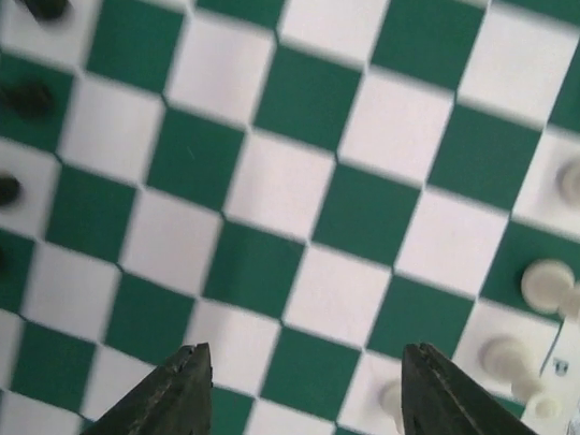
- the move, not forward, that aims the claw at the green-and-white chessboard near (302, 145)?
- 1 millimetre left, then 12 millimetres up
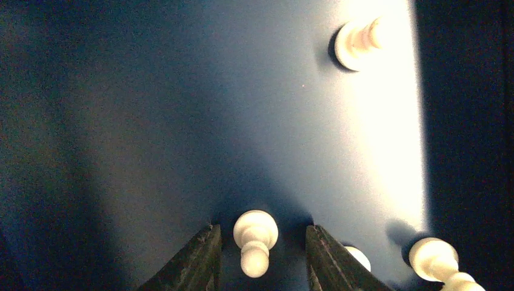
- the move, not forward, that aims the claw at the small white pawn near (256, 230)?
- 2 millimetres left, then 9 millimetres up
